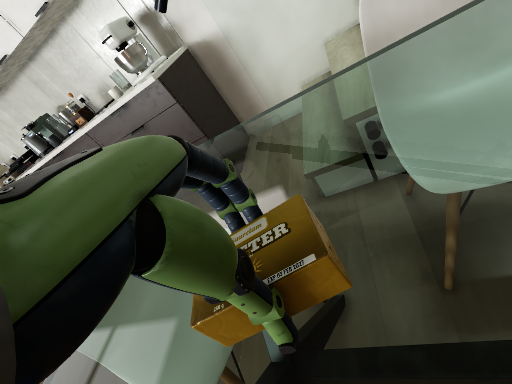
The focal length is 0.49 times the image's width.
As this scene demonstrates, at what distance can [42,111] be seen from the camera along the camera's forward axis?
2543 mm

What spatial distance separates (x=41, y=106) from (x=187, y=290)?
3.258 metres

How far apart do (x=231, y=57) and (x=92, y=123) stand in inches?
43.77

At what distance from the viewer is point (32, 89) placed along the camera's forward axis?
2.389m

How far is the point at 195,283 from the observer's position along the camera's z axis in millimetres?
93

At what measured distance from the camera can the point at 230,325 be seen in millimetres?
169

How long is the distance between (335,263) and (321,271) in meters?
0.010

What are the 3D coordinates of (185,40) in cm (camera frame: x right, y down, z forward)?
(-52.7, -113.3, 196.3)

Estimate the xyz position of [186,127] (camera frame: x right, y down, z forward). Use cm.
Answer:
(-47.4, -44.0, 179.0)

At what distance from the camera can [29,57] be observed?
2184 mm

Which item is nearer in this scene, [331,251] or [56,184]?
[56,184]

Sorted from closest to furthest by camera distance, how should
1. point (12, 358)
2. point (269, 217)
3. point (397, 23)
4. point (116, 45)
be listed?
point (12, 358) < point (269, 217) < point (397, 23) < point (116, 45)

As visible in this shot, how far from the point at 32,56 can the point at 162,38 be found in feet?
3.843

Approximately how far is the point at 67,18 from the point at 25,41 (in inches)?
13.19

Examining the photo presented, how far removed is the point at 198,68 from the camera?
2044mm

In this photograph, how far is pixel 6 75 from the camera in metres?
2.177

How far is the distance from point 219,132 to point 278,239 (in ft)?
6.291

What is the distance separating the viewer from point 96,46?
6.758 feet

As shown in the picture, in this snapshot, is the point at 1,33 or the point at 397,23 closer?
the point at 397,23

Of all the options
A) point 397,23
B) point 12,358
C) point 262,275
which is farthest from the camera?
point 397,23

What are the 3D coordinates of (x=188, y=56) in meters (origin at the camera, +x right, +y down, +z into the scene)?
(-0.507, -1.017, 1.971)

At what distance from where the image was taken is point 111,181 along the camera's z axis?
7.2cm

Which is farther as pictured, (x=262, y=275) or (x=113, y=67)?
(x=113, y=67)
